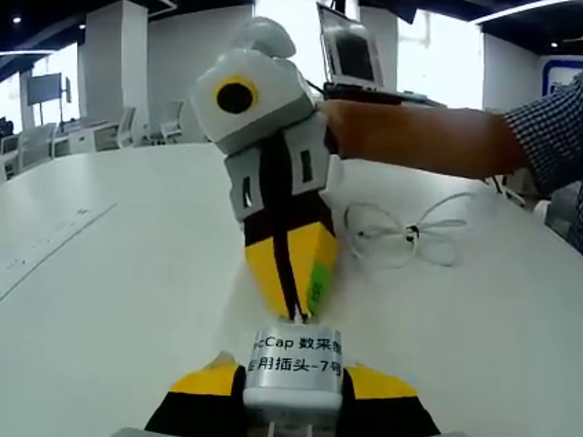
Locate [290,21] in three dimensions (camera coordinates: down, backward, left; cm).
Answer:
(-299.8, -369.5, -0.1)

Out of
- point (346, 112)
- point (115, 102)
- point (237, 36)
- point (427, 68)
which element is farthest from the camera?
point (427, 68)

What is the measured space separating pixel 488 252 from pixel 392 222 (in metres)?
0.11

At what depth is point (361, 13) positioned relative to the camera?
11.544 ft

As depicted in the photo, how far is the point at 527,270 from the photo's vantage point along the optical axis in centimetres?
20.2

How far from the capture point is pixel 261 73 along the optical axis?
0.574 ft

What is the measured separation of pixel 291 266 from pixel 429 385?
0.348 ft

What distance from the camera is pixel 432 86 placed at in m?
3.75

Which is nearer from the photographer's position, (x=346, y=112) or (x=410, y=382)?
(x=410, y=382)

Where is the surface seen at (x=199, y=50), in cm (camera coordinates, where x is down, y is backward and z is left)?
(-272.9, -396.9, 146.3)

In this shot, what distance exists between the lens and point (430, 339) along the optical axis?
14.6 centimetres

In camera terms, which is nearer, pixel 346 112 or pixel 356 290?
pixel 356 290

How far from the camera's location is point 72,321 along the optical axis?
145mm

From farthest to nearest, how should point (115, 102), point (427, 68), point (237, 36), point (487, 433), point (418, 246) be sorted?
point (427, 68)
point (115, 102)
point (418, 246)
point (237, 36)
point (487, 433)

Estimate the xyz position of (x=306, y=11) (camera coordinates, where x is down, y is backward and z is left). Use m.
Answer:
(-3.124, -3.589, -0.251)

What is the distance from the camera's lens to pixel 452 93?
3.69 m

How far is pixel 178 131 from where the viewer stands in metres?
3.92

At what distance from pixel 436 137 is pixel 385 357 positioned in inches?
10.44

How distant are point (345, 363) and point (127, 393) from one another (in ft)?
0.37

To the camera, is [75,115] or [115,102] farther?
[75,115]

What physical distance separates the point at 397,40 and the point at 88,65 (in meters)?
4.56

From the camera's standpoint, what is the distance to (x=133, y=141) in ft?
11.32

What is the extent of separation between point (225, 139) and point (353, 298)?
145 millimetres
